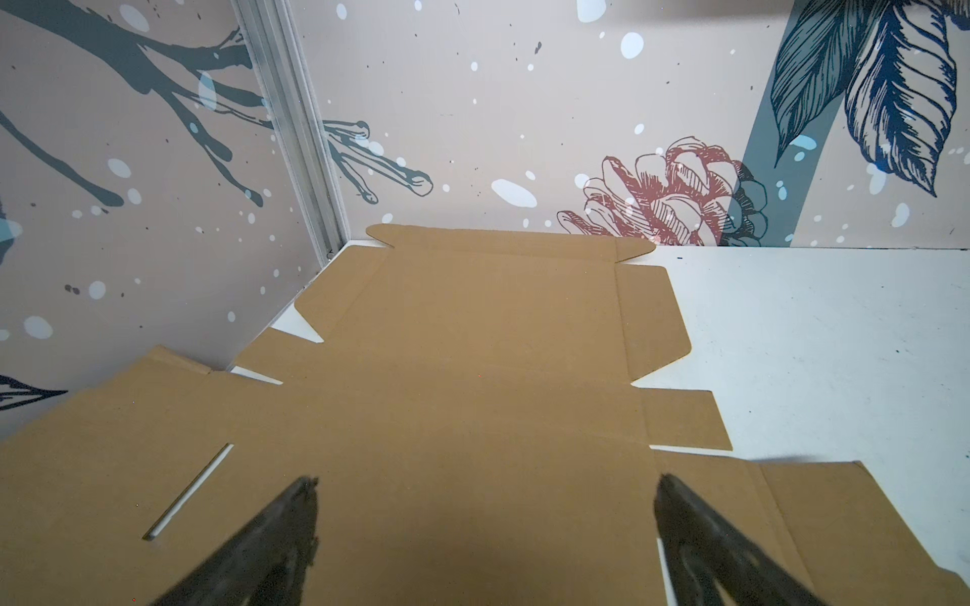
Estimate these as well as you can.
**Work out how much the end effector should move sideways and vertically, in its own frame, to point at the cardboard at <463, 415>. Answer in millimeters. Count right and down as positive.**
[-14, 96]

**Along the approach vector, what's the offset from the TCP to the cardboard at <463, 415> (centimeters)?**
12

